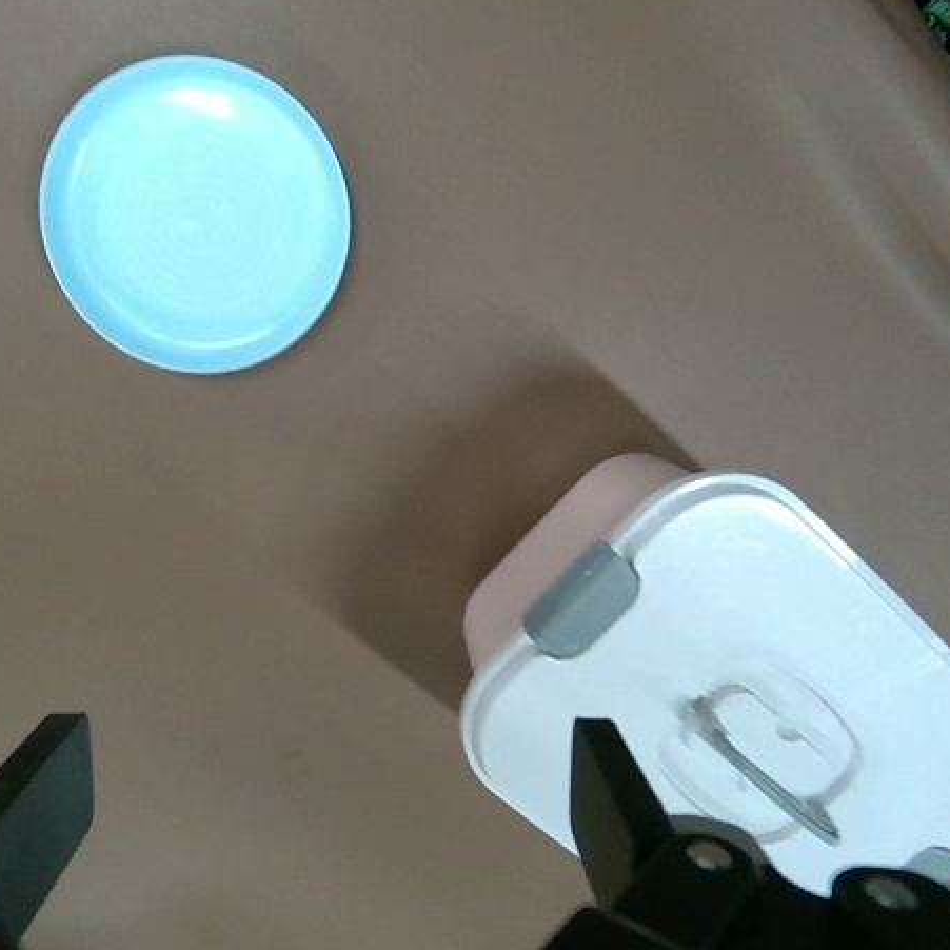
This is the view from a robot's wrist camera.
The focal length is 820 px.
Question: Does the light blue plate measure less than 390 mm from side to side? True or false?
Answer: true

